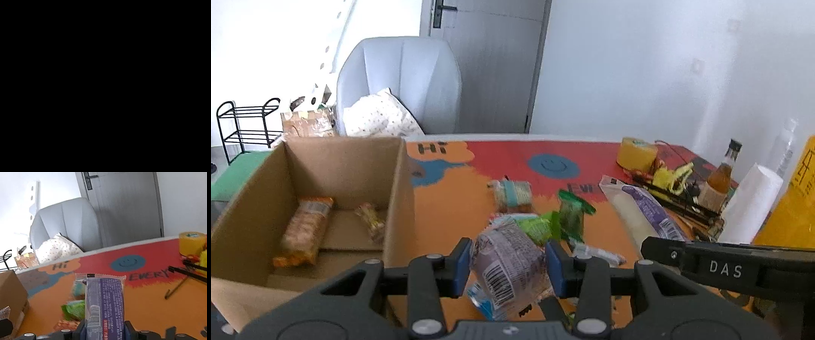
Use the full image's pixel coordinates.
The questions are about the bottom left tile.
Question: Tell me how far into the scene the yellow tape roll @ (193, 242) sits, measured from the camera. [inches] Digits only.
Answer: 15.2

Question: Estimate the true distance between the yellow tape roll @ (193, 242) and the long purple snack bar @ (107, 312). [inches] Digits only.
Answer: 13.7

Question: Quick sanity check: the long purple snack bar @ (107, 312) more than 7 inches out from the camera? True or false?
Answer: False.

